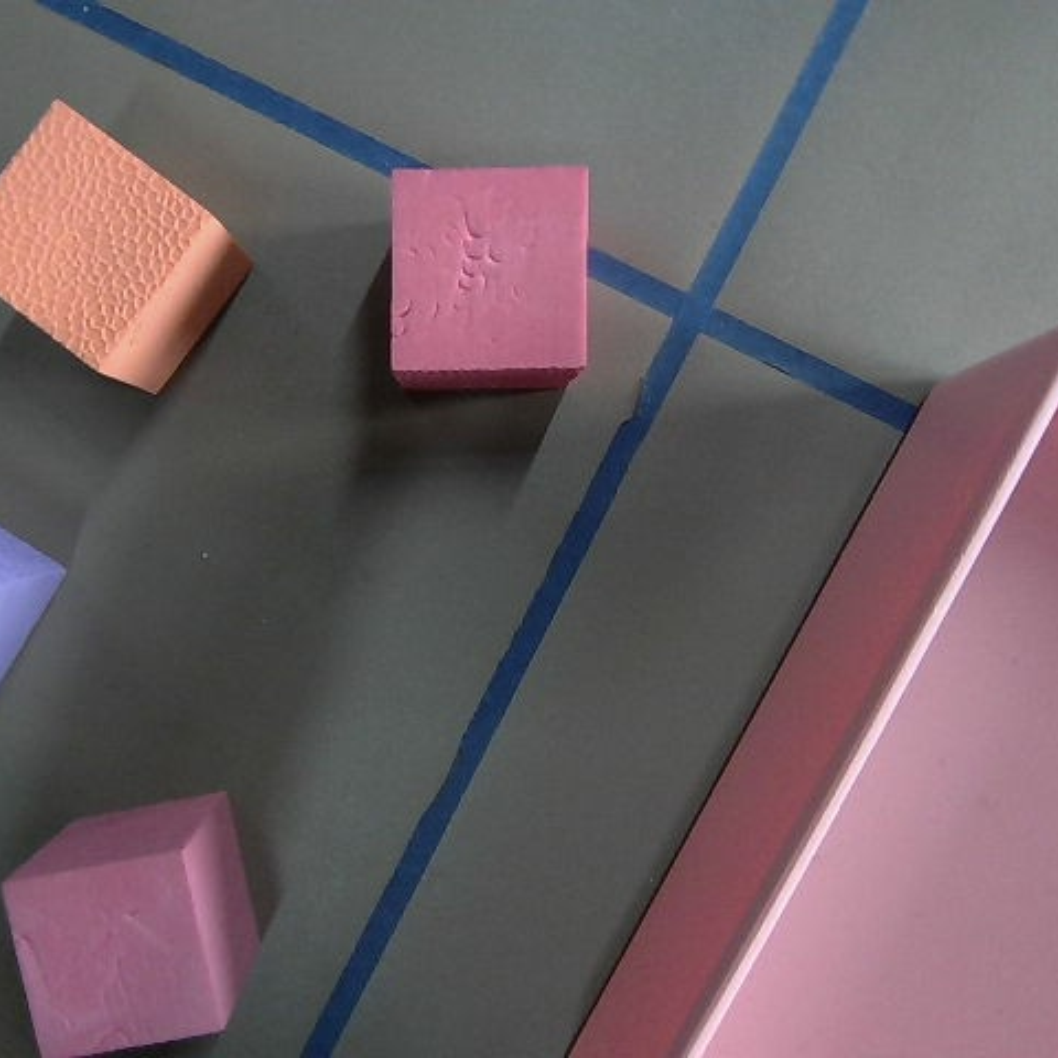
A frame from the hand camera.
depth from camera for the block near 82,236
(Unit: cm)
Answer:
31.1 centimeters.
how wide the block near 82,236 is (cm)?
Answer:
7.9 centimeters.
